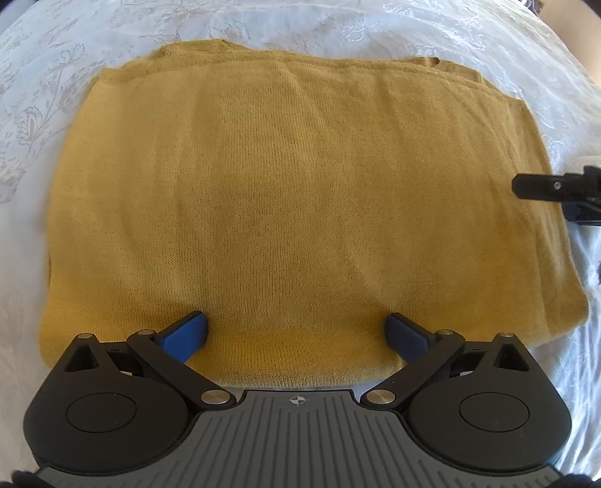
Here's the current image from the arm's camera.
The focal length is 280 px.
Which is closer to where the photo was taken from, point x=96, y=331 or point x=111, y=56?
Point x=96, y=331.
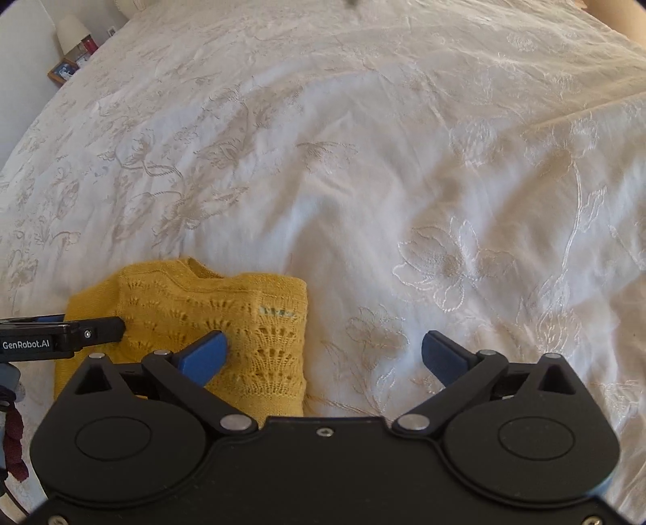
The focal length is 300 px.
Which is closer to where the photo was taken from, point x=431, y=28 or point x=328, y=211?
Point x=328, y=211.
